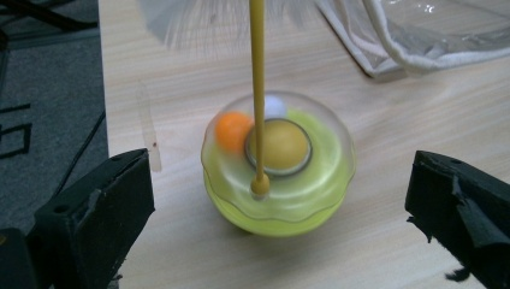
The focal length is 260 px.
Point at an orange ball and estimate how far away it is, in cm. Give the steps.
Location: (232, 129)
Opposite edges: (215, 124), (246, 136)
Apparent size = √((246 - 215)² + (136 - 124)²) = 33 px
Physical size ≈ 2.0 cm
Distance = focal length × physical size / apparent size = 260 × 2.0 / 33 = 15.8 cm
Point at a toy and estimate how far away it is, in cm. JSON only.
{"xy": [278, 199], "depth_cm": 13.1}
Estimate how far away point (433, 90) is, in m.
0.24
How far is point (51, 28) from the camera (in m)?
1.12
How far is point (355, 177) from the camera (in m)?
0.20
